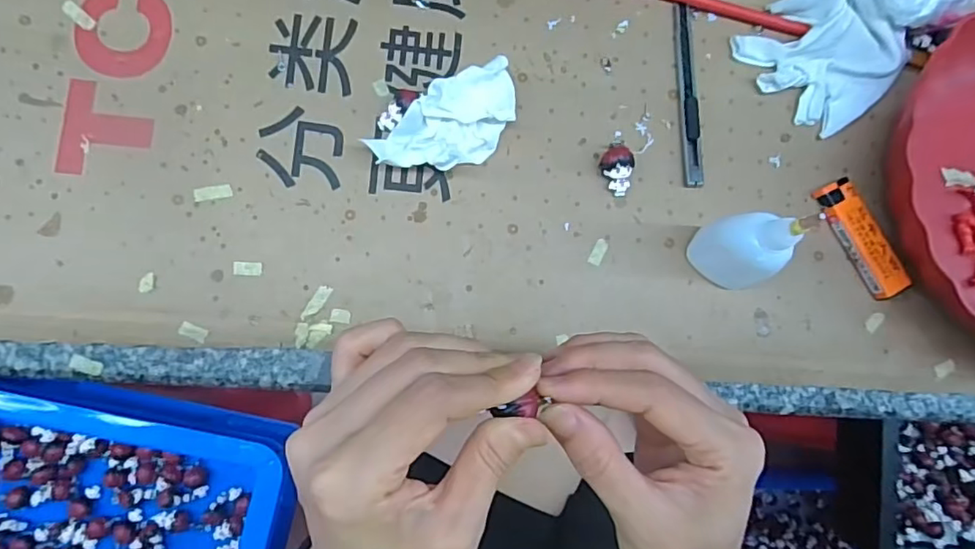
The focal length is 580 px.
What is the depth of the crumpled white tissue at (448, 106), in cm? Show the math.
Opposite edges: (363, 143), (515, 86)
Actual size ~ 9.7 cm
Size in the image = sqrt((515 - 363)**2 + (143 - 86)**2) = 162 px
Depth = focal length * actual size / size in the image = 580 * 9.7 / 162 = 34.7 cm
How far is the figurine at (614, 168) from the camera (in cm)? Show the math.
Opposite edges: (622, 141), (611, 192)
Actual size ~ 3.3 cm
Size in the image = sqrt((622 - 611)**2 + (192 - 141)**2) = 52 px
Depth = focal length * actual size / size in the image = 580 * 3.3 / 52 = 36.8 cm
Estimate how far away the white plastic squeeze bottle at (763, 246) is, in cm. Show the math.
Opposite edges: (687, 247), (821, 222)
Actual size ~ 7.6 cm
Size in the image = sqrt((821 - 687)**2 + (247 - 222)**2) = 136 px
Depth = focal length * actual size / size in the image = 580 * 7.6 / 136 = 32.4 cm
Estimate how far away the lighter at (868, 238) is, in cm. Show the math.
Opposite edges: (827, 184), (896, 296)
Actual size ~ 8.3 cm
Size in the image = sqrt((896 - 827)**2 + (296 - 184)**2) = 132 px
Depth = focal length * actual size / size in the image = 580 * 8.3 / 132 = 36.5 cm
